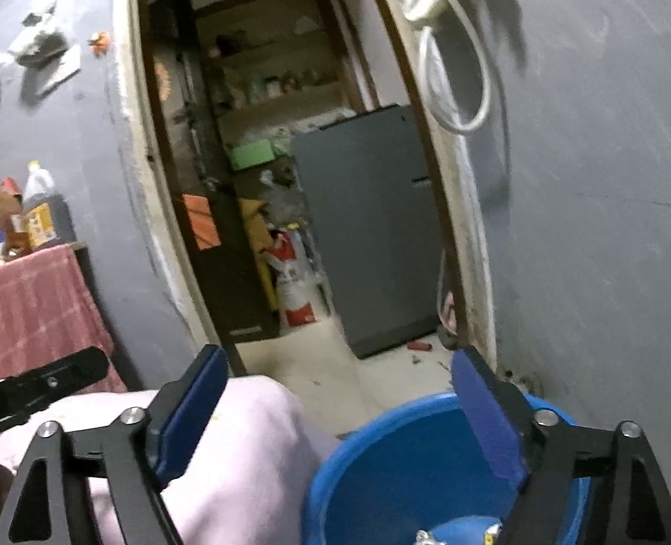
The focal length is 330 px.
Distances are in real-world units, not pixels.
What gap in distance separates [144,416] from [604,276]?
66.7 centimetres

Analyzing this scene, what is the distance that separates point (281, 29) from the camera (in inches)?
65.74

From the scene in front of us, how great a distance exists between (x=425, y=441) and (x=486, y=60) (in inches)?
27.99

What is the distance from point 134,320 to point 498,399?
86.7 centimetres

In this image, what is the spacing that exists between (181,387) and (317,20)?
2.258 metres

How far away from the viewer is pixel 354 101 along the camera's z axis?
176.3 centimetres

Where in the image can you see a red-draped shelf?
(10, 315)

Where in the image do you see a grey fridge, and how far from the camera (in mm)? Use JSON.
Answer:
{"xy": [371, 224], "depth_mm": 1108}

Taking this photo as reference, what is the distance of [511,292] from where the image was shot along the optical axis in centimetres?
80.0

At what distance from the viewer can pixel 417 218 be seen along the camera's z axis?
112.6 centimetres

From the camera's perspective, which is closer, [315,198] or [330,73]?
[315,198]

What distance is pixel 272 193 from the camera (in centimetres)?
167.9

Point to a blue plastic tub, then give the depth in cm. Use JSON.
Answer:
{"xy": [392, 444], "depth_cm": 34.6}

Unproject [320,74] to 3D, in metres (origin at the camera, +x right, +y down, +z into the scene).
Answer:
(-0.089, -1.214, 1.769)

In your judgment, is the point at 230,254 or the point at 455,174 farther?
the point at 230,254

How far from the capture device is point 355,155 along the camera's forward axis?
3.440ft

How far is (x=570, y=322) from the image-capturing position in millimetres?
591

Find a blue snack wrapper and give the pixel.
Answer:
(432, 544)

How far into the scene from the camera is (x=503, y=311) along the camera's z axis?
817 mm

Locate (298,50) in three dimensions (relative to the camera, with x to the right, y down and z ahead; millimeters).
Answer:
(-233, -1382, 1721)

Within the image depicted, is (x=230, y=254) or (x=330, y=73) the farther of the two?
(x=330, y=73)

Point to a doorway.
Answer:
(284, 170)
